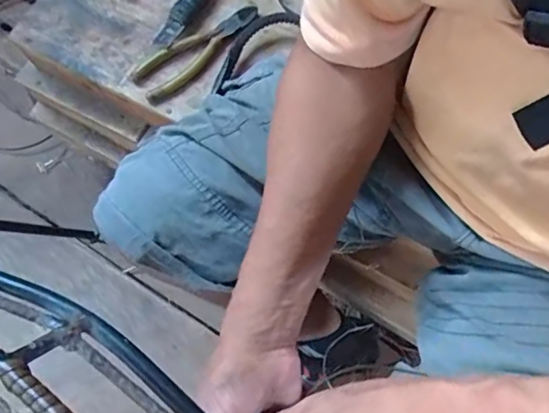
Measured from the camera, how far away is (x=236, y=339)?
0.359 metres

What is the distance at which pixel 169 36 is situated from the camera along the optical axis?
1.982 feet

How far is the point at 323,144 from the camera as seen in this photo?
35.7 centimetres

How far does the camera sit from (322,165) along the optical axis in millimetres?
359

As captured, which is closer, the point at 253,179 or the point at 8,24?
the point at 253,179

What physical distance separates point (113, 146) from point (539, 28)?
22.33 inches

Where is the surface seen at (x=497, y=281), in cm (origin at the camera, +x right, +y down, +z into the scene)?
(17.2, 5.7, 41.4)

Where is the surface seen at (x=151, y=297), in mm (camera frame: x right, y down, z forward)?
(-199, 147, 838)

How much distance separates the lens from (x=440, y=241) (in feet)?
1.455

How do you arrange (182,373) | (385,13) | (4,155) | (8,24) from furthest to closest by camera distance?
(8,24) > (4,155) > (182,373) > (385,13)

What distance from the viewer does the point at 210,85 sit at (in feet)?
1.962

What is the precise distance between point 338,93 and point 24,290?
251 mm

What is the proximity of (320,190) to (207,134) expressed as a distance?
0.131 meters

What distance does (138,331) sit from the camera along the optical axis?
81.2cm

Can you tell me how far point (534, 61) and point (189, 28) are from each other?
0.421m

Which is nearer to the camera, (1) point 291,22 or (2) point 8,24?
(1) point 291,22

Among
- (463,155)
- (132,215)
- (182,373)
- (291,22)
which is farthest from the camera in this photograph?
(182,373)

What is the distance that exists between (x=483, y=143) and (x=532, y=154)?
31mm

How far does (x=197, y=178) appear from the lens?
0.442 metres

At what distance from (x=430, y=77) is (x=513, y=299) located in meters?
0.182

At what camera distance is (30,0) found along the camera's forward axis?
1117mm

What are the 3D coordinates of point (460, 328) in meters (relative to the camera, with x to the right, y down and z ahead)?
(0.146, 0.096, 0.423)

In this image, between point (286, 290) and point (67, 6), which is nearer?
point (286, 290)
